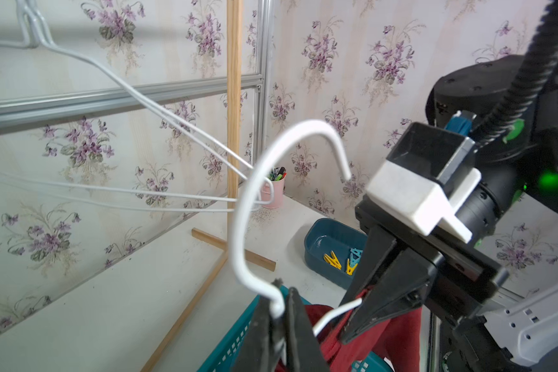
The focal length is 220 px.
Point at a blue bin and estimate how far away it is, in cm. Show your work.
Position in the image: (330, 236)
Endpoints: (321, 275), (344, 225)
Size in the image = √((344 − 321)² + (275 − 225)²) = 55 px
True size ≈ 16.7 cm
Distance = focal length × true size ÷ size in the image = 220 × 16.7 ÷ 55 = 66.8 cm
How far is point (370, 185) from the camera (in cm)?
12.2
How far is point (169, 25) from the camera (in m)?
0.519
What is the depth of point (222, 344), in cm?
34.8
